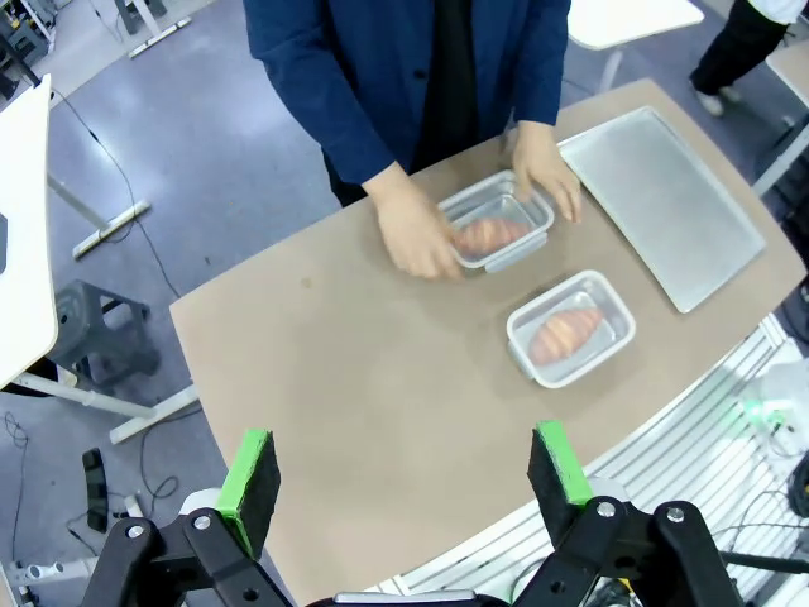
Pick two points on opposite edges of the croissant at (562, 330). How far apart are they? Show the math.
Real size ~ 6.7 cm
Edges: (551, 316), (577, 349)
Apparent size = sqrt((577 - 551)**2 + (349 - 316)**2) = 42 px
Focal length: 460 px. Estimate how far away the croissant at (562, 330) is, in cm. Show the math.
Distance = focal length * real size / apparent size = 460 * 6.7 / 42 = 73.4 cm
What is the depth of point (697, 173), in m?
0.812
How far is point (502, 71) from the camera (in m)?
0.732
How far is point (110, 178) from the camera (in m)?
2.061
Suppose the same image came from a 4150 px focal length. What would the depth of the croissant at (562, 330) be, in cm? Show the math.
Distance = focal length * real size / apparent size = 4150 * 6.7 / 42 = 662.0 cm
